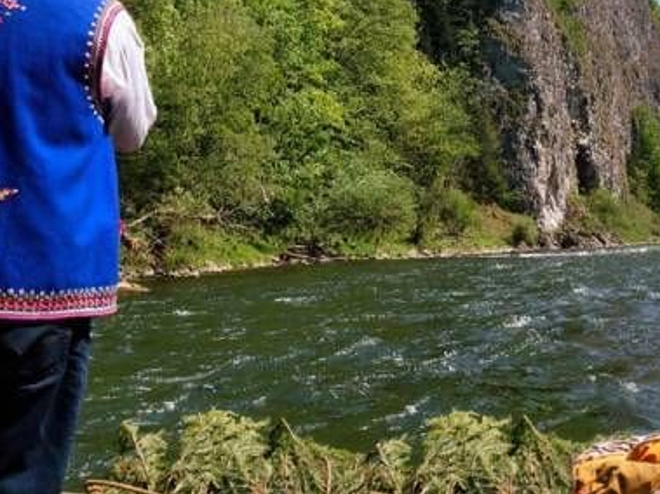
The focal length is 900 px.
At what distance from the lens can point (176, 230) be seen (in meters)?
29.4

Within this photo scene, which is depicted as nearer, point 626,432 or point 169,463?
point 169,463

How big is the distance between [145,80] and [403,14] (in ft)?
162

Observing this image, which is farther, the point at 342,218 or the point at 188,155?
the point at 342,218

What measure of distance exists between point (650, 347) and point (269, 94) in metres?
26.1

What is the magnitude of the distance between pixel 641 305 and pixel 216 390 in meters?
10.5

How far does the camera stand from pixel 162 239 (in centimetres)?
2925

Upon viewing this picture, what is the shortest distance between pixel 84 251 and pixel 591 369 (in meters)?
9.77

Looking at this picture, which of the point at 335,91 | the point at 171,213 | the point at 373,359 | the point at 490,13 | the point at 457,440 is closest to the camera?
the point at 457,440

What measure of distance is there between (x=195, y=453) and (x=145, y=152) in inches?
921

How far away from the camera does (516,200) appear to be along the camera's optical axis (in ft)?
203

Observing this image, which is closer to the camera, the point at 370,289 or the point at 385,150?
the point at 370,289

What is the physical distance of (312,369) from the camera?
39.7ft

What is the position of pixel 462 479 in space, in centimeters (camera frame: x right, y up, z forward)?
(70, -122, 471)

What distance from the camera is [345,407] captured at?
9963 millimetres

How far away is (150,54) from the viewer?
2500 centimetres

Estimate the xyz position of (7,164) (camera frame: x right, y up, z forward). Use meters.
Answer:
(-0.90, 0.24, 2.74)

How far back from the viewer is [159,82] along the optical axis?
88.4 ft

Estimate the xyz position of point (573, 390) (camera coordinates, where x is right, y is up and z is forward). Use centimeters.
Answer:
(288, -171, 1041)

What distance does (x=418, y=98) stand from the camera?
49546mm

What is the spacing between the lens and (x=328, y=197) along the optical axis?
37.8 m

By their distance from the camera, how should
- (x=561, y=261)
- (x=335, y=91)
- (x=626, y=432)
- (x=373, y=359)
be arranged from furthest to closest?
(x=335, y=91) > (x=561, y=261) > (x=373, y=359) > (x=626, y=432)

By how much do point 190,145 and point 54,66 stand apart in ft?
89.4
